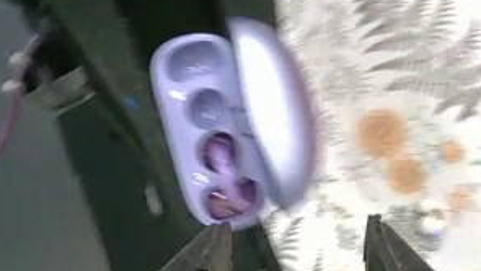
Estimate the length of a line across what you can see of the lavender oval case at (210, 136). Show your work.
Actual size ~ 6.3 cm
Opposite edges: (183, 37), (237, 229)
Size in pixels = sqrt((237 - 183)**2 + (229 - 37)**2) = 199 px
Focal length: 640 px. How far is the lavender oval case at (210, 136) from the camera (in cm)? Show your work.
Depth = focal length * actual size / size in pixels = 640 * 6.3 / 199 = 20.3 cm
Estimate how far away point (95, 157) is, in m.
0.561
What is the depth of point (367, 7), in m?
0.550
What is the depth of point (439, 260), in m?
0.466
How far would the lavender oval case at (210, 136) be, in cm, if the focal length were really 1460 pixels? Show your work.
Depth = focal length * actual size / size in pixels = 1460 * 6.3 / 199 = 46.2 cm
